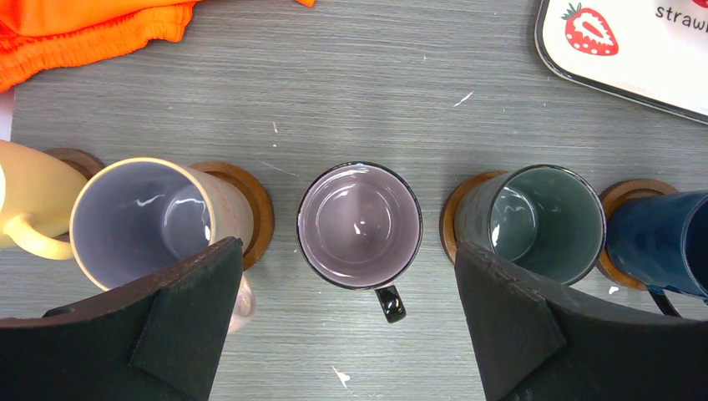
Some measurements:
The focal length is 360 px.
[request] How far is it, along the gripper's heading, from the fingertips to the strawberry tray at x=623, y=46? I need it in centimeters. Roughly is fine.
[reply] roughly 27 cm
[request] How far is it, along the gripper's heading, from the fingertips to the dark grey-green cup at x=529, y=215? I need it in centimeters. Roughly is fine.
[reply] roughly 13 cm
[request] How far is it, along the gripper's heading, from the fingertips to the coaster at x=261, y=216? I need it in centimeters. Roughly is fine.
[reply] roughly 12 cm
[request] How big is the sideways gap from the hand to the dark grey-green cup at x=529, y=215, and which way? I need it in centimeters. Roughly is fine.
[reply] right by 17 cm
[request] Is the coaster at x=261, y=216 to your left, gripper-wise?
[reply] yes
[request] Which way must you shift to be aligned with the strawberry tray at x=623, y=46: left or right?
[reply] right
